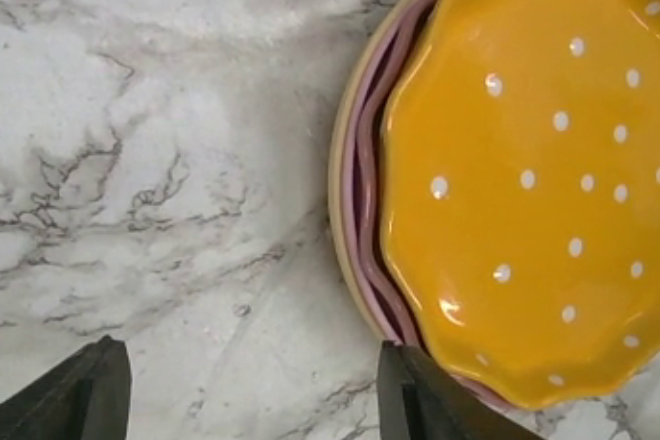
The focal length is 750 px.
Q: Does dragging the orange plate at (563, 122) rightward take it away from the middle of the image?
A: yes
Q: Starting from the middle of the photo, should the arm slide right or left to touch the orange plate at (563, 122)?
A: right
